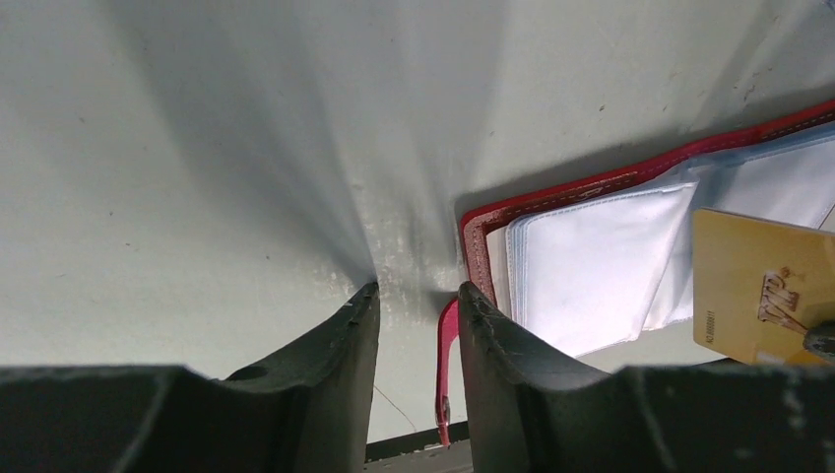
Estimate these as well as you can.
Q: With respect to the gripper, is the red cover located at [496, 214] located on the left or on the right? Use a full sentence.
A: Aligning the TCP with the red cover located at [496, 214] requires a shift to the right.
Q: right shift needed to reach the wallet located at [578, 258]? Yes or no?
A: Yes.
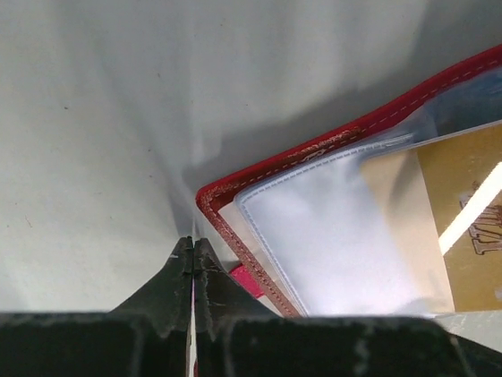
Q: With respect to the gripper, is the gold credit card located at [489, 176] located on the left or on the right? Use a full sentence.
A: Aligning the TCP with the gold credit card located at [489, 176] requires a shift to the right.
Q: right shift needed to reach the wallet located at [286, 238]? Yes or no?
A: Yes.
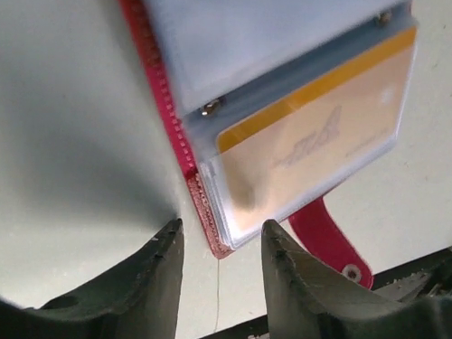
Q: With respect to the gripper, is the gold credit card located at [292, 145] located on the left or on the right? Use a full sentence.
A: Aligning the TCP with the gold credit card located at [292, 145] requires a shift to the right.
